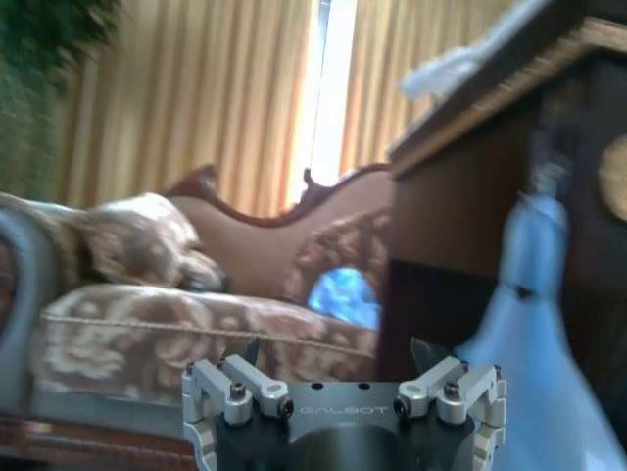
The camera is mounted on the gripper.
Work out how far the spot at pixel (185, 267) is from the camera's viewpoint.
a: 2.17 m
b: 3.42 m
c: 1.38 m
c: 1.38 m
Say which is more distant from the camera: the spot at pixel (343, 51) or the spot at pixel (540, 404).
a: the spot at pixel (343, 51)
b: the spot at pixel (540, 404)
a: the spot at pixel (343, 51)
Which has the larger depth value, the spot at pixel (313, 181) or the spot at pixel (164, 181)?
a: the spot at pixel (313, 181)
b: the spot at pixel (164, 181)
b: the spot at pixel (164, 181)
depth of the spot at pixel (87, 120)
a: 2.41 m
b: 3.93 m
a: 2.41 m
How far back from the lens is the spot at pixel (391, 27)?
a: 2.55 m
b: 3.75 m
a: 2.55 m
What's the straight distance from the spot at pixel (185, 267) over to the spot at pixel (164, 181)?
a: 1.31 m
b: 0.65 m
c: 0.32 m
a: 1.31 m
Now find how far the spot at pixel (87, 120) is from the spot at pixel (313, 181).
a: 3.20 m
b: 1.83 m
b: 1.83 m
